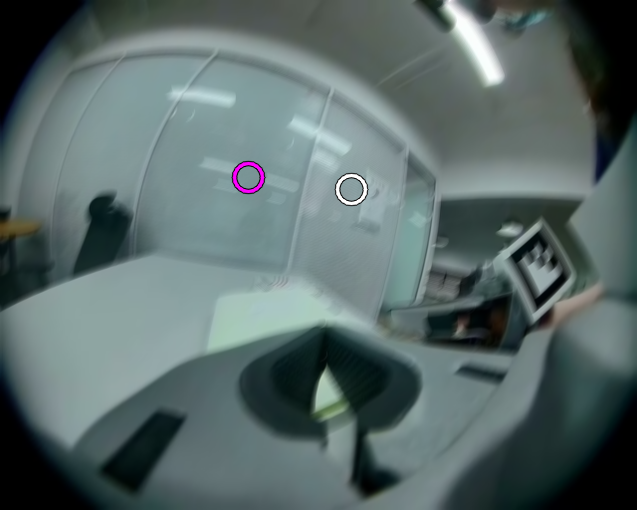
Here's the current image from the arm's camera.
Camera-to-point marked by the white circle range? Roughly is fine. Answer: 123 centimetres
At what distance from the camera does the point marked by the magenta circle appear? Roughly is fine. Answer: 85 centimetres
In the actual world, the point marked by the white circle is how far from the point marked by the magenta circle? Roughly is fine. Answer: 83 centimetres
